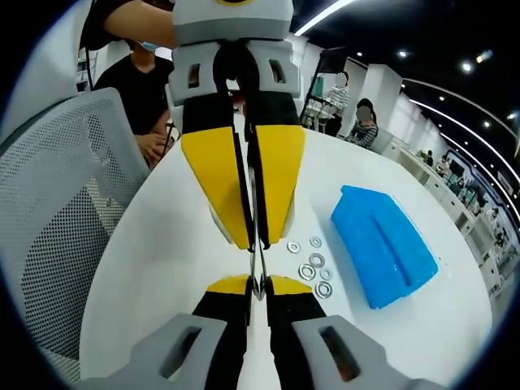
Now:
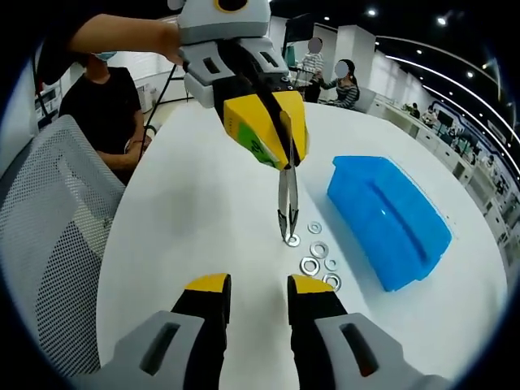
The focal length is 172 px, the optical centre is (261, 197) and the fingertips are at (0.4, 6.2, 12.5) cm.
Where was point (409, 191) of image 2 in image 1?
[404, 227]
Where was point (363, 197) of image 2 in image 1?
[362, 224]
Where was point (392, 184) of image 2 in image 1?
[390, 219]
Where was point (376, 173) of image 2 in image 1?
[377, 206]
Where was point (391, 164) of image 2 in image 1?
[392, 201]
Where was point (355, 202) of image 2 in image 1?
[354, 228]
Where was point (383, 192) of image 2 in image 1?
[381, 225]
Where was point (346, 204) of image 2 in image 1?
[346, 228]
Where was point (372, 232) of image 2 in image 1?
[365, 254]
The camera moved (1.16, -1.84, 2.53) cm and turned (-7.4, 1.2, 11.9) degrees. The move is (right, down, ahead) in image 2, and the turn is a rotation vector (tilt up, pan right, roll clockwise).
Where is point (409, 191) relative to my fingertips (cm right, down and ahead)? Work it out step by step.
Match in image 1: (404, 227)
Lens distortion: too large to triangulate
Depth by eye: about 17.9 cm
Right of the camera: about 21.2 cm
Down from the camera: about -0.9 cm
From the fingertips = (right, down, depth) - fingertips = (21.2, -0.9, 17.9) - (0.4, 6.2, 12.5) = (20.8, -7.1, 5.4) cm
Between the fingers? no
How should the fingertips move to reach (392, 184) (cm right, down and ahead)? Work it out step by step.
Match in image 1: (390, 219)
Lens distortion: too large to triangulate
Depth by eye: about 20.9 cm
Right of the camera: about 20.1 cm
Down from the camera: about -2.0 cm
From the fingertips = (right, down, depth) - fingertips = (20.1, -2.0, 20.9) - (0.4, 6.2, 12.5) = (19.7, -8.2, 8.4) cm
Between the fingers? no
